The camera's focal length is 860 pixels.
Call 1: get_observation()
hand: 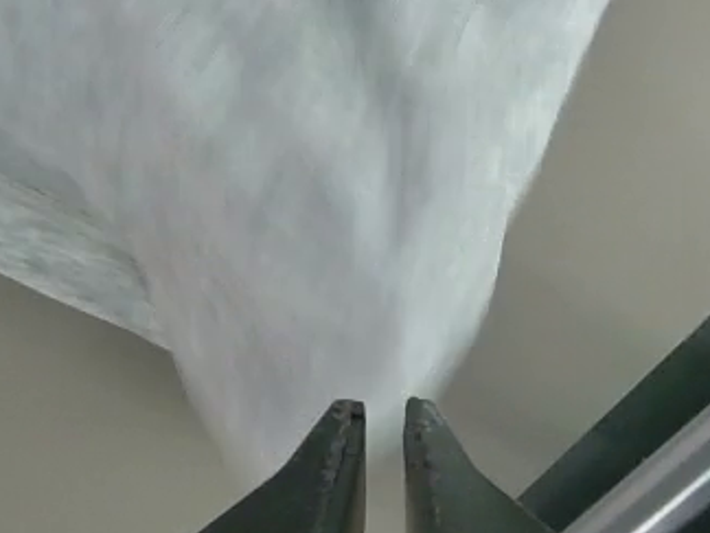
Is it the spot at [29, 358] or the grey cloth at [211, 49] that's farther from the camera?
the spot at [29, 358]
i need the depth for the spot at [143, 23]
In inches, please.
6.4 in
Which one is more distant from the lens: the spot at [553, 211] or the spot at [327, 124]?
the spot at [553, 211]
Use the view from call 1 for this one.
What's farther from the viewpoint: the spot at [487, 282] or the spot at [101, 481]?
the spot at [101, 481]
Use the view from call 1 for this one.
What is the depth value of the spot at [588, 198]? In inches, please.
7.6 in
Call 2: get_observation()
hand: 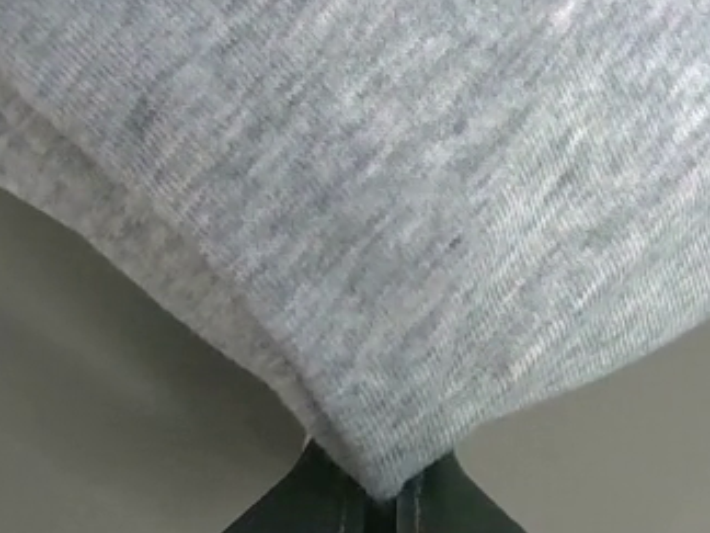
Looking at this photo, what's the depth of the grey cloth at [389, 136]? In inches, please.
5.0 in
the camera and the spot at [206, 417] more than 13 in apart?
no
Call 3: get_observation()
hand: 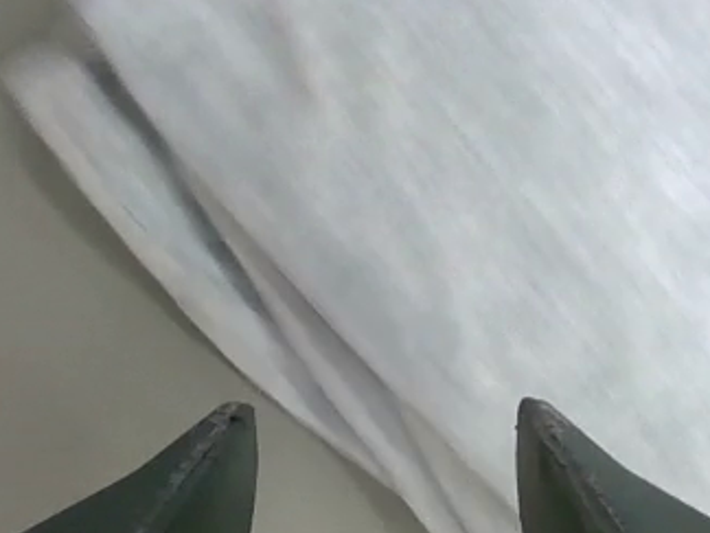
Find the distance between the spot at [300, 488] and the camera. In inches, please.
9.0 in
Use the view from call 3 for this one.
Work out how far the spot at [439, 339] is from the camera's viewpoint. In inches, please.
7.5 in
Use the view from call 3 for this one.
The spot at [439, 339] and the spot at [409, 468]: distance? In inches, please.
1.8 in
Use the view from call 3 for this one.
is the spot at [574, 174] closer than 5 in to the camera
no
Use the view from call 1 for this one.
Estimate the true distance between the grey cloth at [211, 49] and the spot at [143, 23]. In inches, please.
0.5 in
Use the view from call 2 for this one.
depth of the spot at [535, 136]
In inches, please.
5.1 in
